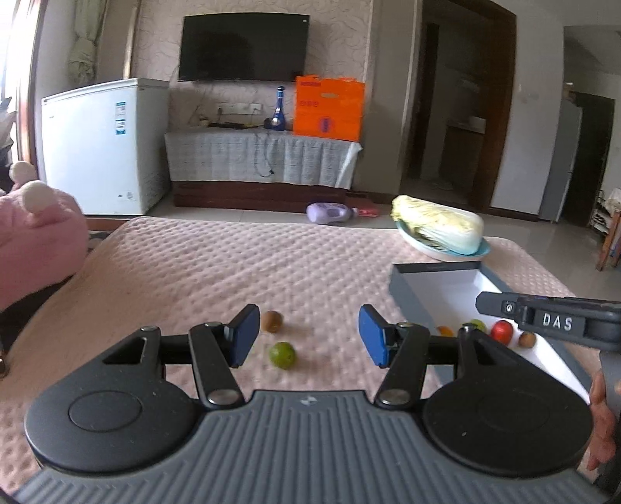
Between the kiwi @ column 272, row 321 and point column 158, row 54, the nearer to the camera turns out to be the kiwi @ column 272, row 321.
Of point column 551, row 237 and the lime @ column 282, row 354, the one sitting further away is point column 551, row 237.
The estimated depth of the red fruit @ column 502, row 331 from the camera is 0.29 m.
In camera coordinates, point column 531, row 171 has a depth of 2.22 m.
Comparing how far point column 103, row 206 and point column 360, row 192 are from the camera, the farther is point column 360, row 192.
